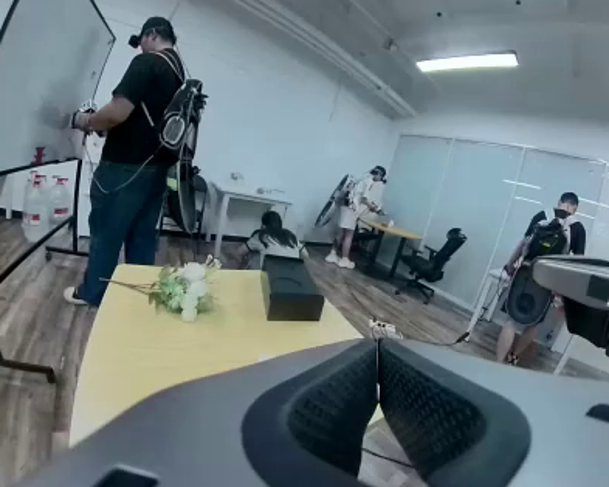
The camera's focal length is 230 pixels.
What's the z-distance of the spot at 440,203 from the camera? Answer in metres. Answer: 3.30 m
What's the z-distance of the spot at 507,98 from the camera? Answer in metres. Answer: 2.40 m
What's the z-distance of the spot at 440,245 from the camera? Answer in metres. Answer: 3.25 m
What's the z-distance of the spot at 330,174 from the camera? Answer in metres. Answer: 3.91 m
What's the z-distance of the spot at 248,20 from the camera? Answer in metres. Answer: 2.44 m
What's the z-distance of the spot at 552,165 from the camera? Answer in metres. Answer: 1.93 m
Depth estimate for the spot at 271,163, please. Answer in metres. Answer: 3.36 m
